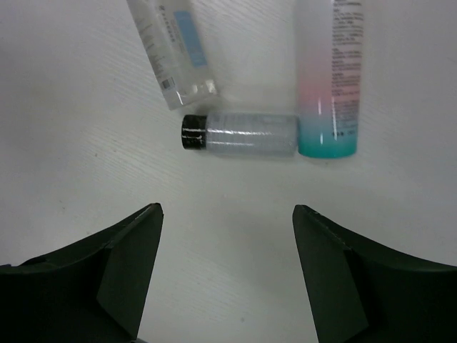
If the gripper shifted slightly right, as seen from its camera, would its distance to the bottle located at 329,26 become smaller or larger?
Smaller.
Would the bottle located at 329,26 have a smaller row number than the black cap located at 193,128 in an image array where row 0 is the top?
Yes.
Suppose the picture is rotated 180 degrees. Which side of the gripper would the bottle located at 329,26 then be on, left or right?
Left.
